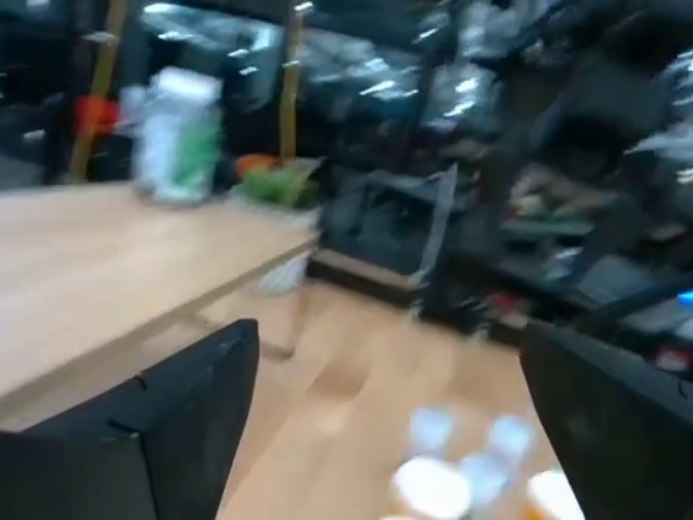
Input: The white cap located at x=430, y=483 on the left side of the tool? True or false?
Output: false
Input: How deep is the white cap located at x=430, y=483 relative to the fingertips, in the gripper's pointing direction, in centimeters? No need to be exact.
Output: ~14 cm
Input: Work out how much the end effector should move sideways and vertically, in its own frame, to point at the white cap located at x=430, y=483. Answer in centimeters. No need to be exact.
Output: right: 4 cm, down: 18 cm
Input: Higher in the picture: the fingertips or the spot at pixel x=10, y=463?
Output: the fingertips
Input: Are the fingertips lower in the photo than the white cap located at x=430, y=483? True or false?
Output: false
